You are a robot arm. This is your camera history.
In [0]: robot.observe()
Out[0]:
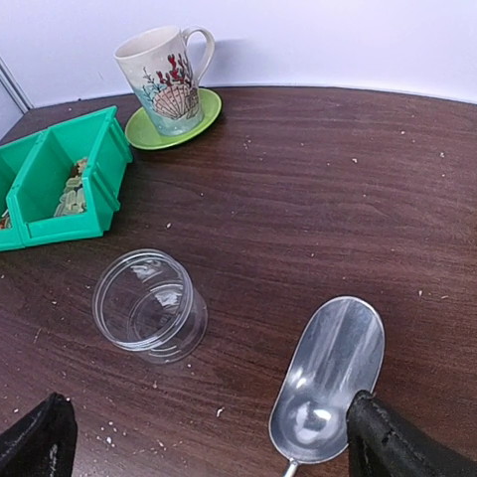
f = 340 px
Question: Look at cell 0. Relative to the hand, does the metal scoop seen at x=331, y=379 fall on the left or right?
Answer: The answer is right.

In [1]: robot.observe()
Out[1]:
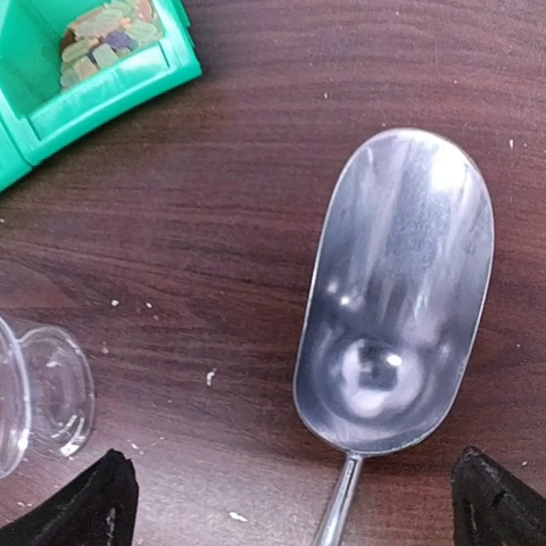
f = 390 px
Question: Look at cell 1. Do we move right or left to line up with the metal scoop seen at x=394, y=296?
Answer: Easy: right.

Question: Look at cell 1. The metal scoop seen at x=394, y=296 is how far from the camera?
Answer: Approximately 11.9 cm.

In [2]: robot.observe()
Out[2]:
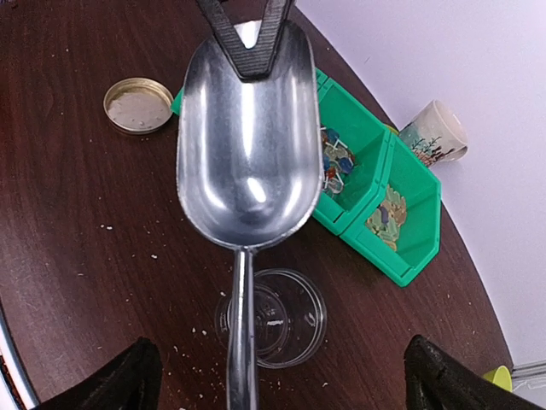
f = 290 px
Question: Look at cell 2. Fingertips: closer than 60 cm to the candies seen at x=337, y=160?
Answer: Yes.

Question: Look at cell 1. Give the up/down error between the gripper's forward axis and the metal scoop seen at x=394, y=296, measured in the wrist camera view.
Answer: I'd say 3.2 cm up.

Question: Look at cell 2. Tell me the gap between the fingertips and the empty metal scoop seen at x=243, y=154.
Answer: Approximately 8.8 cm.

